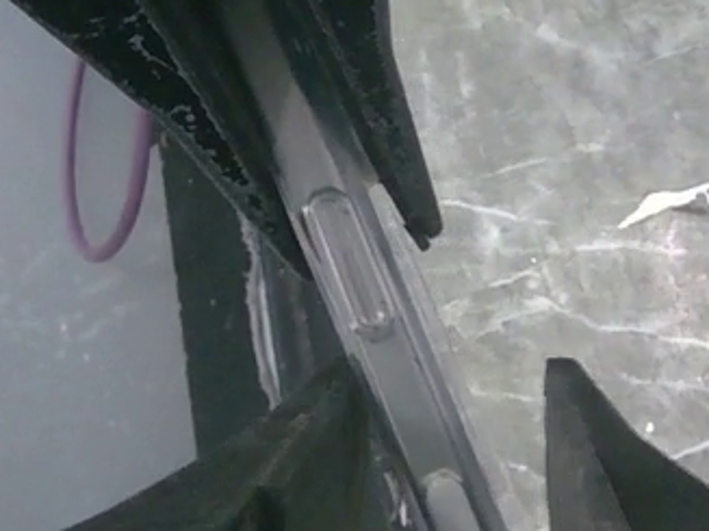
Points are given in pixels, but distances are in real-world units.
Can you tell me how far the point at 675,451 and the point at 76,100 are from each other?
15.56 inches

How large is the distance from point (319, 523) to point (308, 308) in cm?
28.8

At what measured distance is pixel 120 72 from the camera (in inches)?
4.44

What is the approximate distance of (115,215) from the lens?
0.51 m

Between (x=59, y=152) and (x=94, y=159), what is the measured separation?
0.04m

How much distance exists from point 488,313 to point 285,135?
230mm

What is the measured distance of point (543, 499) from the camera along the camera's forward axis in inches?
12.54

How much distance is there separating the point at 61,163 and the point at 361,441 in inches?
17.54

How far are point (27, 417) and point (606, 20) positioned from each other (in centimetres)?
37.1

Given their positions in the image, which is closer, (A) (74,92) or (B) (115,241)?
(B) (115,241)

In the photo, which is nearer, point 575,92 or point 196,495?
point 196,495

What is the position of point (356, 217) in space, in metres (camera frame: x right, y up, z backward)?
(0.001, 0.006, -0.125)

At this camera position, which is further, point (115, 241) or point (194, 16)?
point (115, 241)

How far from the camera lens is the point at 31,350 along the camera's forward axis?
21.18 inches

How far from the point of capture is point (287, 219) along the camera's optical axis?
0.444 feet

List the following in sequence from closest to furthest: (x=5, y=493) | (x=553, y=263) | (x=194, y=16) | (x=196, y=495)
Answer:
(x=196, y=495) < (x=194, y=16) < (x=553, y=263) < (x=5, y=493)

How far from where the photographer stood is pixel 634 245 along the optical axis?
0.31 meters

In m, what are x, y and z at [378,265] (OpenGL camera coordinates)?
(0.004, 0.000, -0.124)

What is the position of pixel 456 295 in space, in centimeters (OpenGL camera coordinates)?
(4.0, -1.2, -35.8)

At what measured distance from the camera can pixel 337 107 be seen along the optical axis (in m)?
0.13

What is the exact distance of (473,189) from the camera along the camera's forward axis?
362 mm

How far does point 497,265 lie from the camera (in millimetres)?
348

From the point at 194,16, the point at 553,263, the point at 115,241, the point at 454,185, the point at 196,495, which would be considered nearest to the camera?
the point at 196,495
